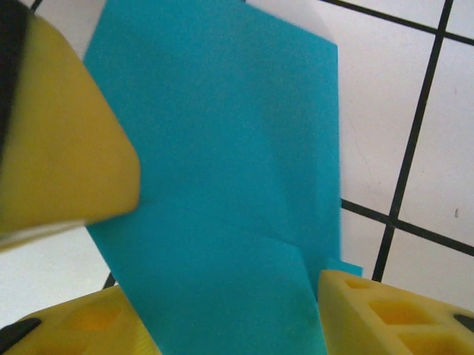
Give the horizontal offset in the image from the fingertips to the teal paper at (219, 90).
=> 1.0 centimeters left
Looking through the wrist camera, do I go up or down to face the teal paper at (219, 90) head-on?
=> up
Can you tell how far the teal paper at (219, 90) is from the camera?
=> about 12.8 centimeters
